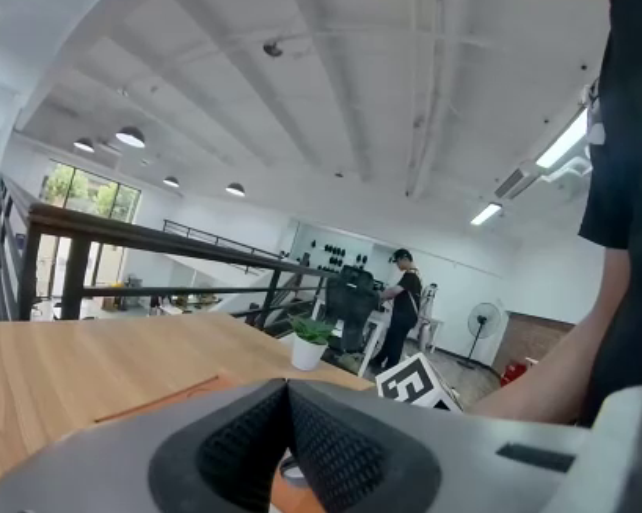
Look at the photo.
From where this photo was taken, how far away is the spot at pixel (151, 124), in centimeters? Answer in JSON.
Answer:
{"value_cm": 461.4}
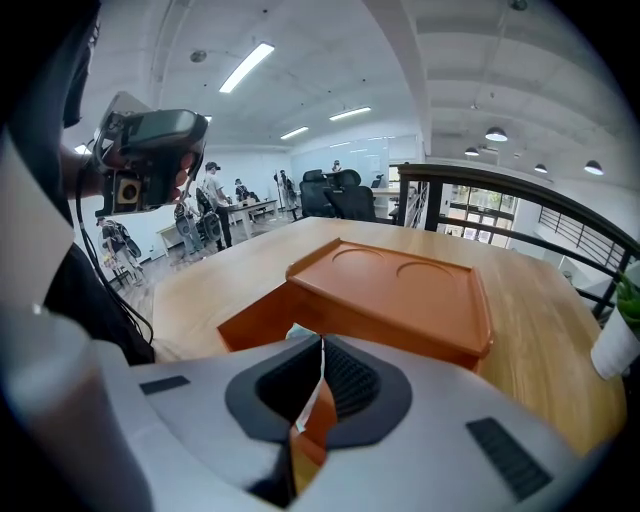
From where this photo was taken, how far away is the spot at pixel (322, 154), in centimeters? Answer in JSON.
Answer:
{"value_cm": 492.2}
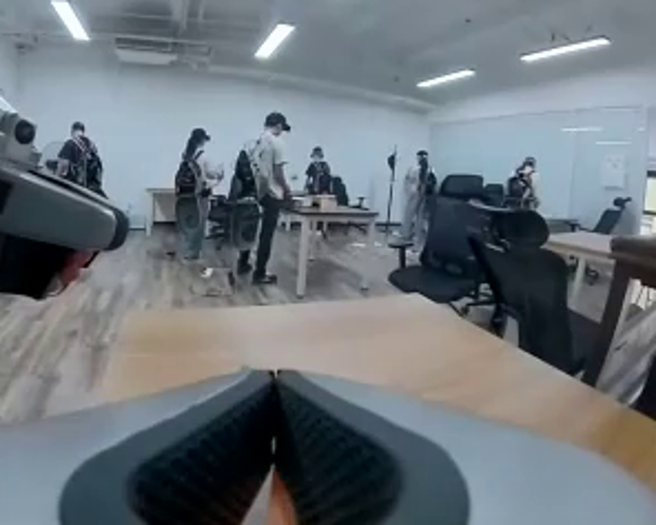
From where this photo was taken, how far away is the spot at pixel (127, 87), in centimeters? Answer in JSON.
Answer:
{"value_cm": 415.3}
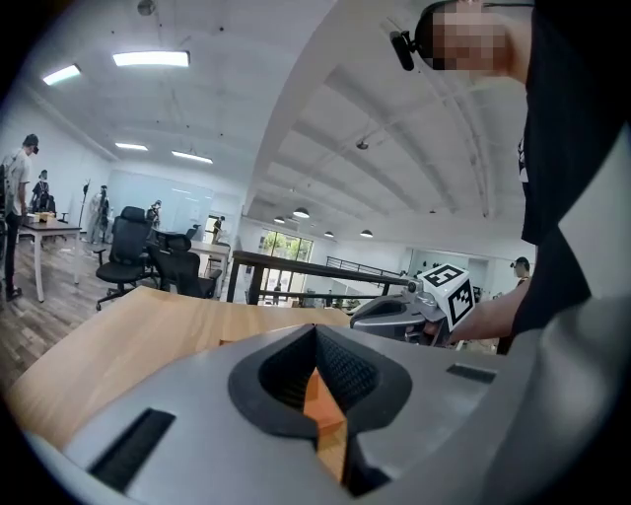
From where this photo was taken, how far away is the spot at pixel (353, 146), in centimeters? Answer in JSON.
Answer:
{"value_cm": 314.5}
